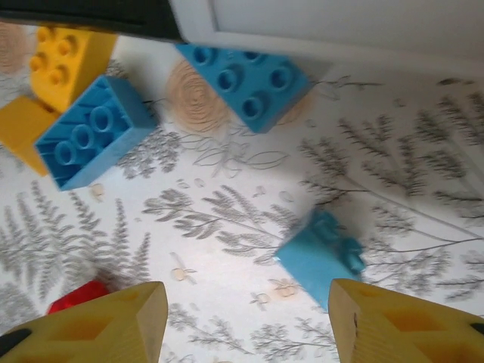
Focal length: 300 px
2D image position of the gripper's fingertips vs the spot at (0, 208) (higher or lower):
Lower
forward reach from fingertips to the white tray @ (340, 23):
37 mm
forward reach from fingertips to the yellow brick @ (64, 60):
98 mm
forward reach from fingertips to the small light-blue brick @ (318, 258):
21 mm
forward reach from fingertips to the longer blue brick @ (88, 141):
82 mm
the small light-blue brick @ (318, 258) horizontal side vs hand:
Right
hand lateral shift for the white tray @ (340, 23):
30 mm to the right
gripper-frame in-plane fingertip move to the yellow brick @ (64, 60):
95 mm to the left and 64 mm up
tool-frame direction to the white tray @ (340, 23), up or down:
Up
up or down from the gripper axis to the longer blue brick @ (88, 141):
Up
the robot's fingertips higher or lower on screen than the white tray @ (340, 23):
Lower
